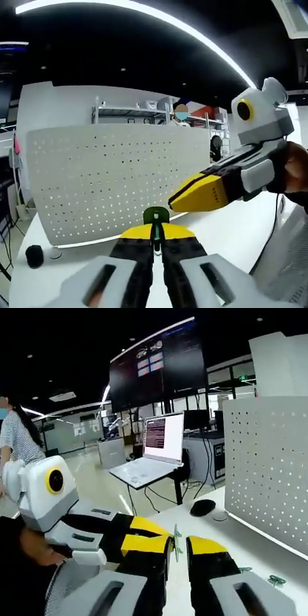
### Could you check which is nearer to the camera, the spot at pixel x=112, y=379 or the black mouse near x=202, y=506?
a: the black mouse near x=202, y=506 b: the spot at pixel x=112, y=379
a

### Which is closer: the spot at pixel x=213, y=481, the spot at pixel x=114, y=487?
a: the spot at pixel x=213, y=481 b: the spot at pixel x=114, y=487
a

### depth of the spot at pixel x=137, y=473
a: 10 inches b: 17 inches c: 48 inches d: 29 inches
d

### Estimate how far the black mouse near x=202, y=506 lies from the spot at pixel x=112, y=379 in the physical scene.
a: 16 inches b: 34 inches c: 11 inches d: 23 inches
b

